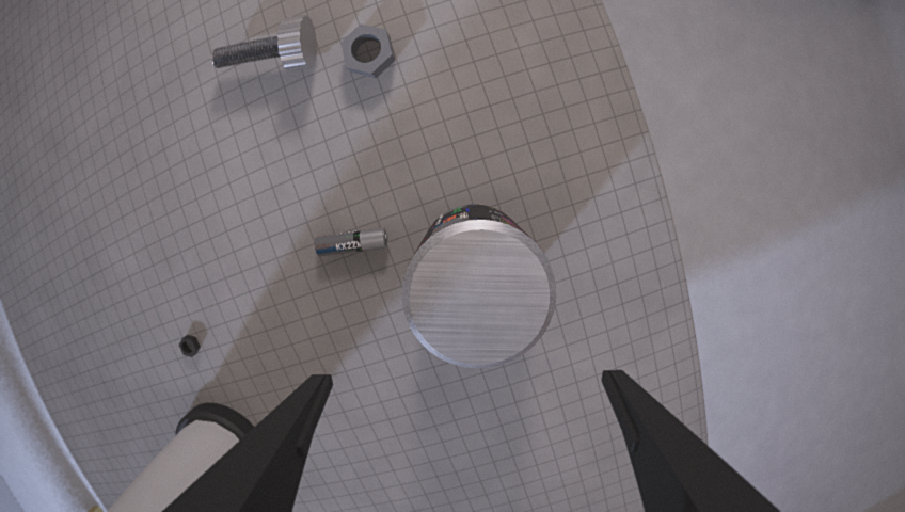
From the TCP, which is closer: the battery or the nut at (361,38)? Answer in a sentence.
That's the battery.

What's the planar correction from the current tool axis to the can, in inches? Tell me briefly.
0.2 inches right and 0.1 inches up in the gripper frame.

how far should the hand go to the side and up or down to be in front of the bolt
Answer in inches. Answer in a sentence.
4.5 inches left and 4.9 inches up should do it.

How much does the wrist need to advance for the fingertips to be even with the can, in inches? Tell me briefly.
Approx. 2.7 inches.

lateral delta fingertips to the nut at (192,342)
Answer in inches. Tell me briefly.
Estimate: 8.8 inches left.

